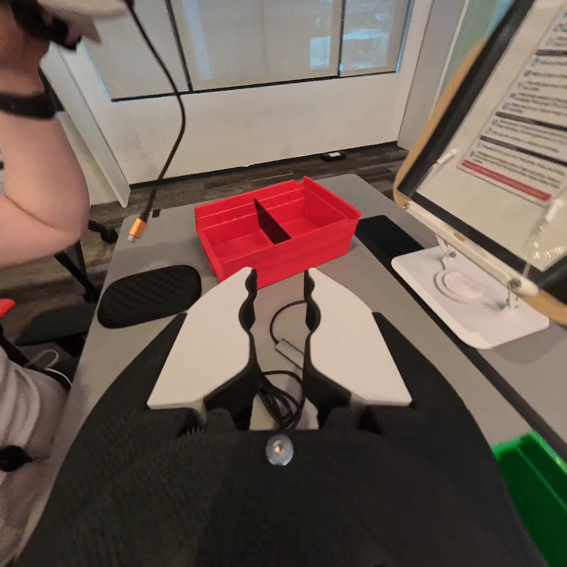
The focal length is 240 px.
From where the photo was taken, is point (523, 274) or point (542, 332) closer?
point (523, 274)

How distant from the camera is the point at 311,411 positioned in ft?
1.04

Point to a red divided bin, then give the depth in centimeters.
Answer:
(276, 230), 50.8 centimeters

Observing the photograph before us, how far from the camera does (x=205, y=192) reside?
2.48 metres

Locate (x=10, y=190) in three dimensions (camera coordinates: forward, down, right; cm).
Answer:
(32.2, -12.6, -37.0)

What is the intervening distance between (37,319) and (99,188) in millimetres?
2373

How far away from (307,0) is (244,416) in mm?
3252

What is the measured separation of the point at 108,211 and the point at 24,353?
61.39 inches

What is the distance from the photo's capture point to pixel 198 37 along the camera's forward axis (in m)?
2.06

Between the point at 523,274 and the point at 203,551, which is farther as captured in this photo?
the point at 523,274

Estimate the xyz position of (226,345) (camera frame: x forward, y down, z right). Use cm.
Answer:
(8.0, 2.1, -1.9)

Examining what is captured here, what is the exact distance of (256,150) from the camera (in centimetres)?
273.1

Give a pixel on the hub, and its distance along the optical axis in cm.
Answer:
(288,348), 37.4 cm

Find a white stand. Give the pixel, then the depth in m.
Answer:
(466, 304), 0.419 m

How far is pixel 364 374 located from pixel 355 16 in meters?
3.47

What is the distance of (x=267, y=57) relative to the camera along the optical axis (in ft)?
7.48

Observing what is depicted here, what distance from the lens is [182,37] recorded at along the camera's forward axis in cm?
202.2

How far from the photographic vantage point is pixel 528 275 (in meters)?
0.27

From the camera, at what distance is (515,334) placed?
375 mm

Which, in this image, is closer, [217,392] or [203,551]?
[203,551]
